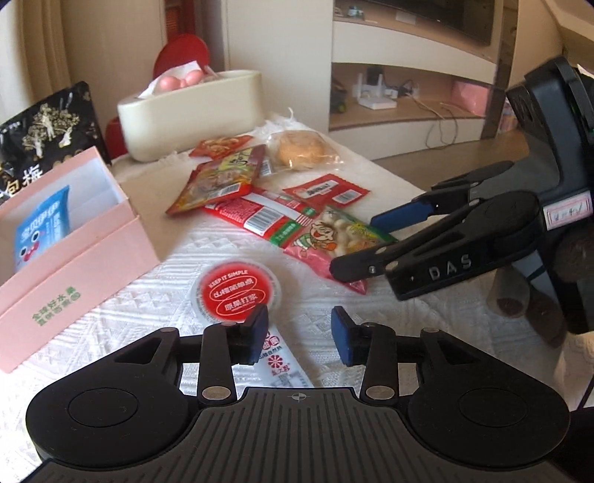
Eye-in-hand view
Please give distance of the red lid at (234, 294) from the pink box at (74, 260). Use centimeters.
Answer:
12.1
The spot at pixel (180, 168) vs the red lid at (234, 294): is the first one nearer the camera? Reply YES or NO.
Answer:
NO
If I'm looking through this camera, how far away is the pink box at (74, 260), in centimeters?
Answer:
15.0
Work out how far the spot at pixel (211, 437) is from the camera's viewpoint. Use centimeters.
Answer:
4.6
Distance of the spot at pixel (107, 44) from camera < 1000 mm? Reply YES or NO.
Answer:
YES
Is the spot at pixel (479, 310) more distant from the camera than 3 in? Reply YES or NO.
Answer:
YES
